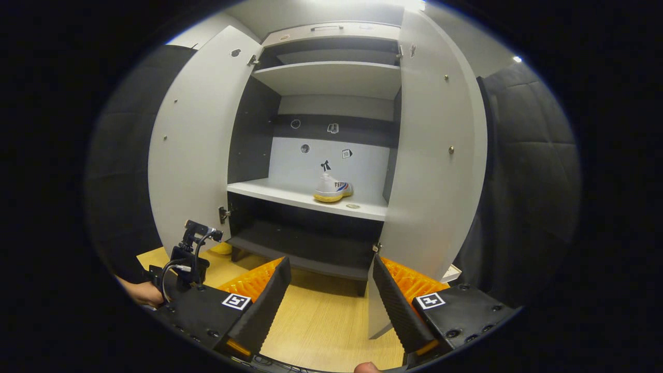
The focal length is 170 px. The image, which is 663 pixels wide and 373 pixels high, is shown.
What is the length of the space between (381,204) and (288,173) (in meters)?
0.400

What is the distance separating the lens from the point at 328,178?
42.3 centimetres

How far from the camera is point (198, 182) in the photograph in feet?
1.045

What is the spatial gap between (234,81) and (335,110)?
1.301ft

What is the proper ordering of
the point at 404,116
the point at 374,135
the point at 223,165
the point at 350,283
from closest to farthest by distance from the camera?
the point at 404,116 → the point at 223,165 → the point at 350,283 → the point at 374,135

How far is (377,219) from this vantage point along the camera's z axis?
0.375 meters

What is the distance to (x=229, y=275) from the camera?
38.8 cm

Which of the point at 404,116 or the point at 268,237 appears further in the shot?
the point at 268,237

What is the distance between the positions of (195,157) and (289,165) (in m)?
0.398

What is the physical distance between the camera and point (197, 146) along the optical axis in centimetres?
29.1

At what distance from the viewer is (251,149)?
52.4cm

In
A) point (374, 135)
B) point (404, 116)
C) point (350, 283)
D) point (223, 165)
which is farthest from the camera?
point (374, 135)

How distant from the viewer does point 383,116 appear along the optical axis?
21.69 inches

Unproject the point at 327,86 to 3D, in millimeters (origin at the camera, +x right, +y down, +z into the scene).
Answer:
(-22, -429, 490)

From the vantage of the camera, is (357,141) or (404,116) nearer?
(404,116)

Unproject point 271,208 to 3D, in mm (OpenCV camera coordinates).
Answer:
(-267, 88, 681)

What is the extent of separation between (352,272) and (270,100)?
2.408 ft

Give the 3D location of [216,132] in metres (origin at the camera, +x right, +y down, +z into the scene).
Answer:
(-0.317, -0.179, 0.342)

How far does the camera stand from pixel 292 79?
0.434 m

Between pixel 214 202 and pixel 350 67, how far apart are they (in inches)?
23.08

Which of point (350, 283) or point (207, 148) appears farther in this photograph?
point (350, 283)

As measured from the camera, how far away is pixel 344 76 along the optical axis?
40.6 cm

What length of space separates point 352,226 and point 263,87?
0.708 meters
